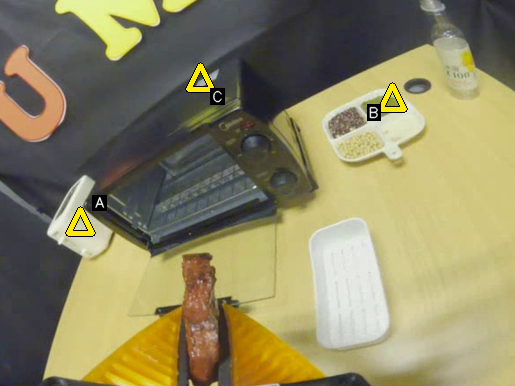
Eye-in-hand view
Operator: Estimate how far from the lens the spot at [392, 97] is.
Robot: 47.7 centimetres.
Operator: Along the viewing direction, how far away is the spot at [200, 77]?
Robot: 64.3 centimetres.
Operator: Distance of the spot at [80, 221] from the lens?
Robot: 63.7 centimetres.
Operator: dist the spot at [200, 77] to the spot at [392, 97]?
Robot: 44.8 centimetres.
